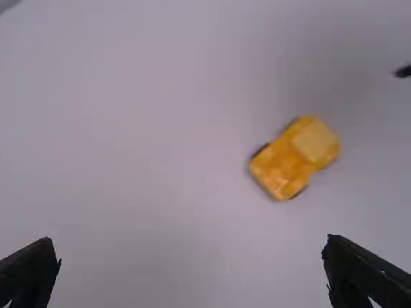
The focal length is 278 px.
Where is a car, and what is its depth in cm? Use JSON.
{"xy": [290, 159], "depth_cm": 28.9}
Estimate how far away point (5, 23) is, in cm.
35.9
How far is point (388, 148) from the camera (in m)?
0.32
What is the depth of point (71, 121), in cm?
32.4
